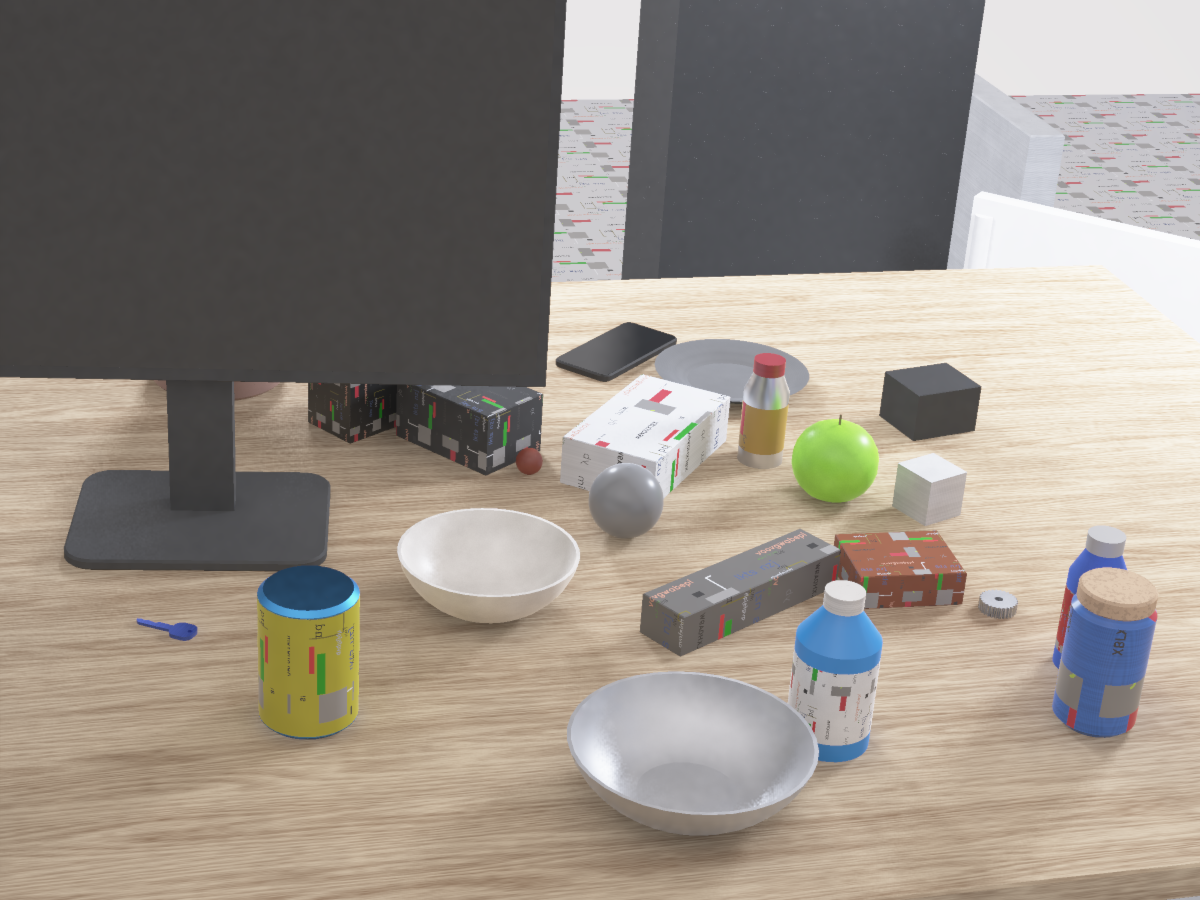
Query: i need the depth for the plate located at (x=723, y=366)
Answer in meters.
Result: 2.17m
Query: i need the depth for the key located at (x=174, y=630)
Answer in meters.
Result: 1.63m
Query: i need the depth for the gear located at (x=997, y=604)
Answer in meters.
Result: 1.73m
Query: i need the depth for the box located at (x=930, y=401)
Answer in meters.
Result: 2.02m
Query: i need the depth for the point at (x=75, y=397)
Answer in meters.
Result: 2.01m
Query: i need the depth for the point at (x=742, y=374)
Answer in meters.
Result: 2.15m
